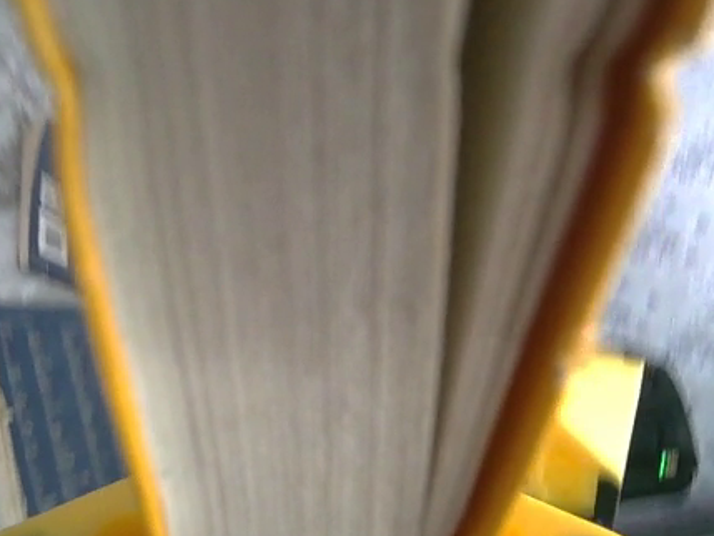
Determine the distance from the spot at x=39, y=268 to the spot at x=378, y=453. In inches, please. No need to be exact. 18 in
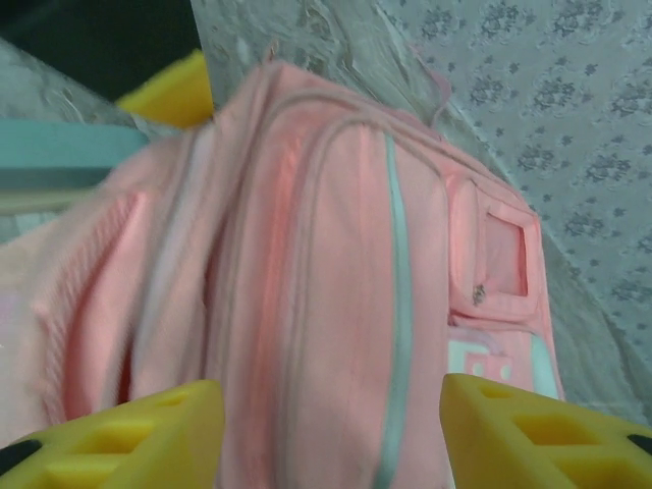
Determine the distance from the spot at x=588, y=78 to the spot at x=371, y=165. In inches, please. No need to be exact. 16 in
